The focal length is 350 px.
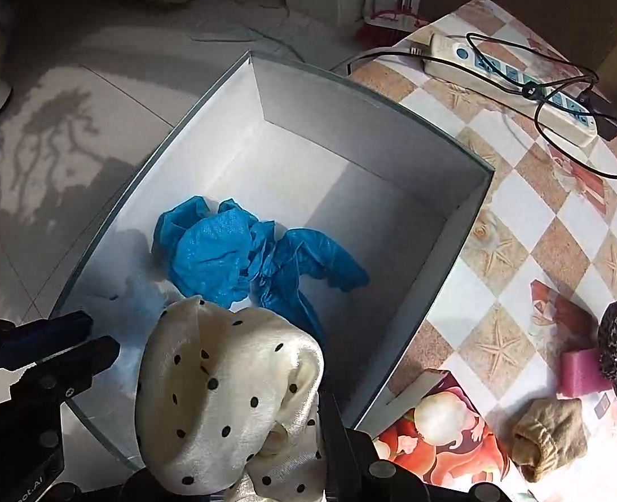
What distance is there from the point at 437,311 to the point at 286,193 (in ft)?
0.545

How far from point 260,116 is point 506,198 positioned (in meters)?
0.251

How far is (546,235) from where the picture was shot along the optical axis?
295 mm

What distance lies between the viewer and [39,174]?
1.013m

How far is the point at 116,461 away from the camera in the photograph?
2.397ft

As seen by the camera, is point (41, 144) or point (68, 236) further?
point (41, 144)

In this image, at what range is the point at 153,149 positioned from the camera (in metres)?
0.980

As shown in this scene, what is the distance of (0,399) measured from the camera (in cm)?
78.5

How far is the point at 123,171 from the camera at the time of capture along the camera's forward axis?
3.175ft

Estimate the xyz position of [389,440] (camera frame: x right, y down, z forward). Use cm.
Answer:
(5.4, 11.7, 19.4)

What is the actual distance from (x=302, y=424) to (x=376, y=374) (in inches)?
5.06

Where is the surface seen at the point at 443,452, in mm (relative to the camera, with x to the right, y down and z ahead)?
(93, 126, 189)

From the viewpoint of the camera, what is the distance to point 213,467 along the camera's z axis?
61 millimetres

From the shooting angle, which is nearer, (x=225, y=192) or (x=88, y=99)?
(x=225, y=192)

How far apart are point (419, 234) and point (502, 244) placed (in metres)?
0.085

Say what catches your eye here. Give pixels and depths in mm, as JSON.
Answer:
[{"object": "checkered worktop", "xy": [553, 221], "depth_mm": 298}, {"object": "power strip", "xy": [514, 77], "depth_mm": 314}, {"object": "tan sock", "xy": [551, 436], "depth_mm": 213}]

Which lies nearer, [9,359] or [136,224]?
[9,359]

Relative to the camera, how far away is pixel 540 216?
30.0 cm
